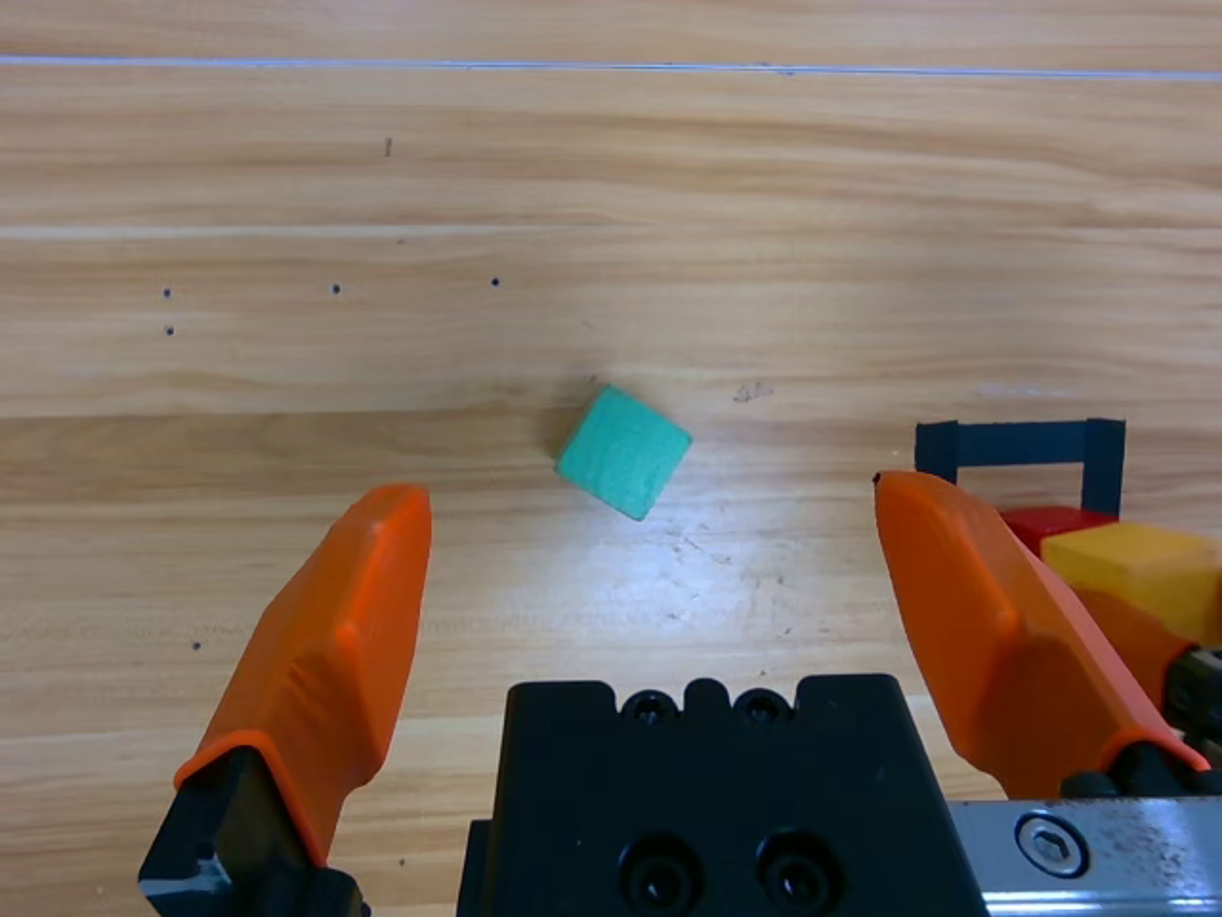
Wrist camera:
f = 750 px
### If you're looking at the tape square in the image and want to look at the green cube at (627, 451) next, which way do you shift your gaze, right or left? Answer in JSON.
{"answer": "left"}

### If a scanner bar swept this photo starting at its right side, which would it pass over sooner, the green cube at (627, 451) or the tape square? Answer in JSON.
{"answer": "the tape square"}

